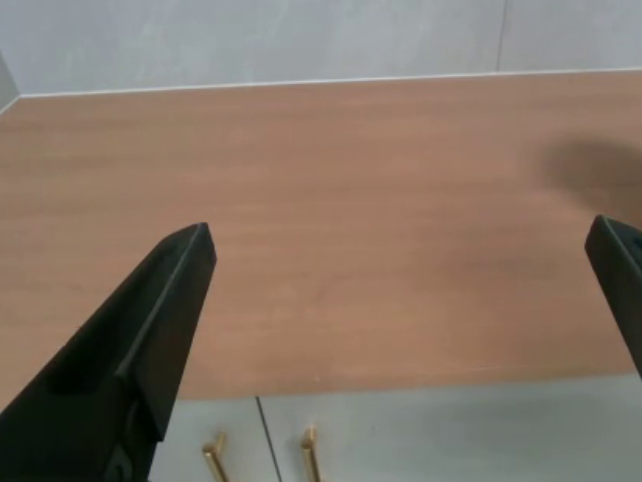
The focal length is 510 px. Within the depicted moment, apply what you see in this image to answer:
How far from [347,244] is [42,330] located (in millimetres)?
267

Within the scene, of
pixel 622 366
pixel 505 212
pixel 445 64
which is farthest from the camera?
pixel 445 64

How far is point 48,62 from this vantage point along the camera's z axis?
808mm

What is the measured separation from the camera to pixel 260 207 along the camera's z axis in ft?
1.791

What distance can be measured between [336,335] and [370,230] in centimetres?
13.9

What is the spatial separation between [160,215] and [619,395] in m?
0.469

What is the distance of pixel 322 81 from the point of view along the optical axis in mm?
825

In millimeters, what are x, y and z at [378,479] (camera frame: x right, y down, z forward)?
(56, 229, 471)

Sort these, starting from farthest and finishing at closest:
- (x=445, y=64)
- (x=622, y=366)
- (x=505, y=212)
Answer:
(x=445, y=64), (x=505, y=212), (x=622, y=366)

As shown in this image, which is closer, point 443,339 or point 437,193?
point 443,339

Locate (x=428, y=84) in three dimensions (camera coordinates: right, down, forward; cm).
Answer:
(17.2, -24.8, 79.6)

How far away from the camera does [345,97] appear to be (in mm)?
772

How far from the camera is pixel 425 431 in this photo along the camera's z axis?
1.342ft

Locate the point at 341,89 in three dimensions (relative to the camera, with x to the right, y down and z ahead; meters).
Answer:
(0.034, -0.236, 0.795)

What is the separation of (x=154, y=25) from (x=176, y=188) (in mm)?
328

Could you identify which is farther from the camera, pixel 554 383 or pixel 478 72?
pixel 478 72

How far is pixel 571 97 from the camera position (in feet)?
2.404

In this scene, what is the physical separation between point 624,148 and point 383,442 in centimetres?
47.1

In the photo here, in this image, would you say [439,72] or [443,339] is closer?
[443,339]

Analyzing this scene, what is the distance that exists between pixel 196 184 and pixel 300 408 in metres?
0.315

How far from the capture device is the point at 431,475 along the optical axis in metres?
0.470

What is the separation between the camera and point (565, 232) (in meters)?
0.478

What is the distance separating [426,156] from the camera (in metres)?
0.615
